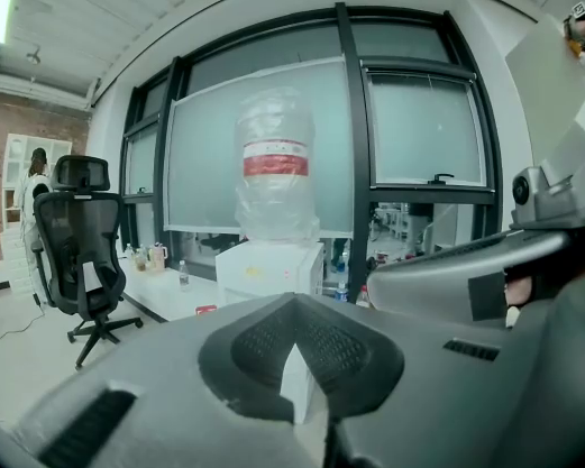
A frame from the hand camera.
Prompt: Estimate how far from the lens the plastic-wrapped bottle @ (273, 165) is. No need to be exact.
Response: 43 cm

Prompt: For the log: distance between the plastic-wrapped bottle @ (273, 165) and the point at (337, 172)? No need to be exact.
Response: 61 cm

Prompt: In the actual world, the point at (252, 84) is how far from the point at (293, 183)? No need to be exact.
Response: 112 cm

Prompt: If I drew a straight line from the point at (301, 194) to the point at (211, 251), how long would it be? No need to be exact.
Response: 121 cm

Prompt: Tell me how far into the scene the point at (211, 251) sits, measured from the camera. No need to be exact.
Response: 140 cm

